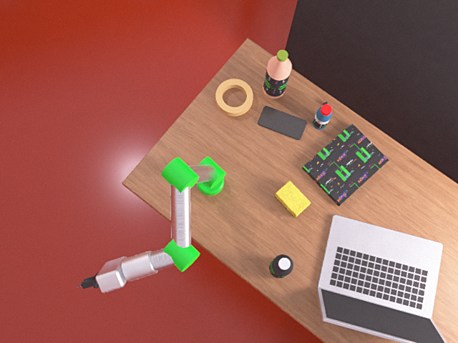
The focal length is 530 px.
approx. length of the phone: 14 centimetres
the sponge at x=292, y=199 width across: 9 centimetres
